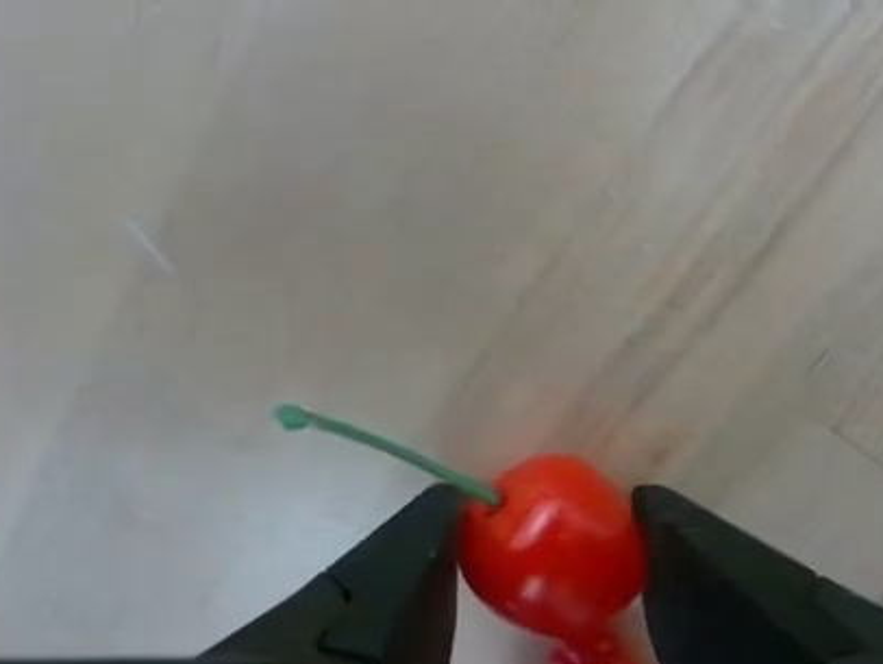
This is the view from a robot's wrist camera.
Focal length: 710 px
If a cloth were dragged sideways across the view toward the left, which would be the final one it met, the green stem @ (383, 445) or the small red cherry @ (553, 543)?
the green stem

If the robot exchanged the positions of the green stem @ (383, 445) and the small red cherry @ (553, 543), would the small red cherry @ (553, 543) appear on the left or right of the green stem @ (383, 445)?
left

